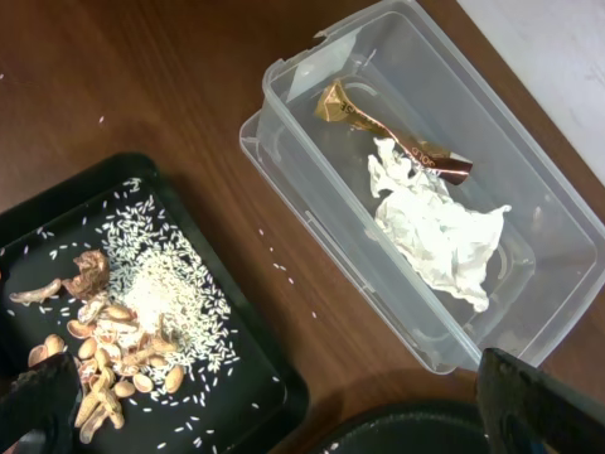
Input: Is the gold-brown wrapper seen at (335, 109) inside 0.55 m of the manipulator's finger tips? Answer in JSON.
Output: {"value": true}
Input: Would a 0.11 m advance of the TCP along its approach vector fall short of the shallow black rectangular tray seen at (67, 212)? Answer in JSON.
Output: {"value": true}
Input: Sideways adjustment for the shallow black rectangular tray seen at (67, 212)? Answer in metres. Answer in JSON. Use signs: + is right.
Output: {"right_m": -0.189}
